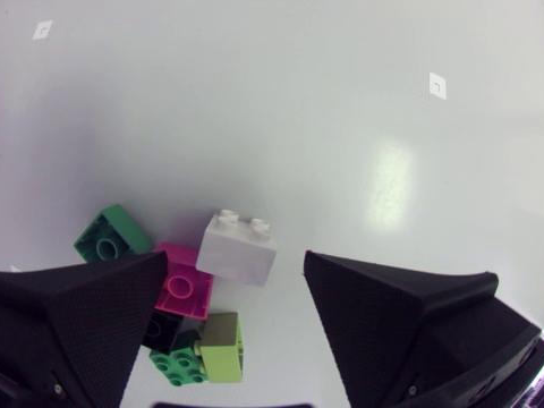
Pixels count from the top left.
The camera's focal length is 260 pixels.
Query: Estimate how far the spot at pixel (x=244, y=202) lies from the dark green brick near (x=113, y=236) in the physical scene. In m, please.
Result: approx. 0.070 m
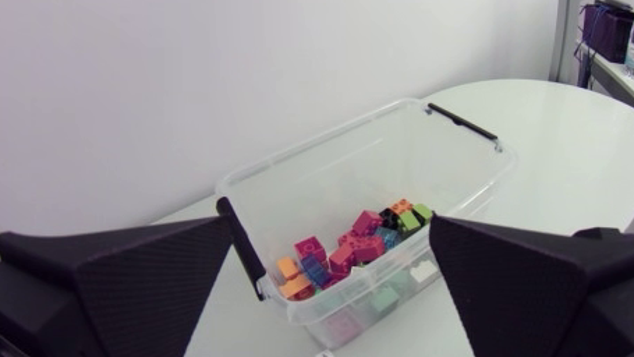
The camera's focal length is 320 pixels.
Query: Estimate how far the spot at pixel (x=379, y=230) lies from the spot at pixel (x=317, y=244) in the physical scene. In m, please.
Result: approx. 0.088 m
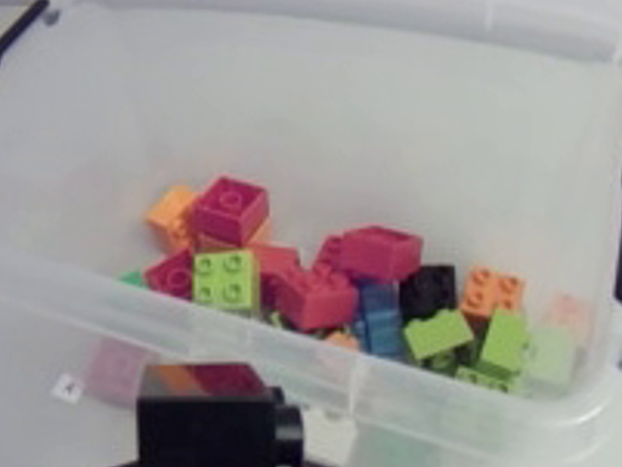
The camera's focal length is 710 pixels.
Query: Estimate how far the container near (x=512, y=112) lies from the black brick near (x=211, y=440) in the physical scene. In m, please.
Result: approx. 0.251 m
